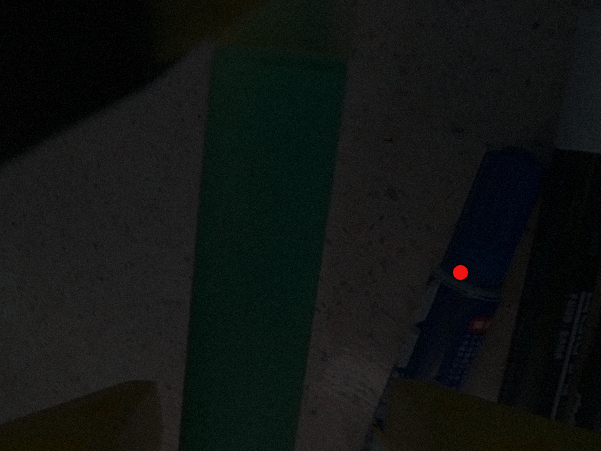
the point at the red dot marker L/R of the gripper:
right
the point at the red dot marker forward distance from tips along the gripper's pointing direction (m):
0.05
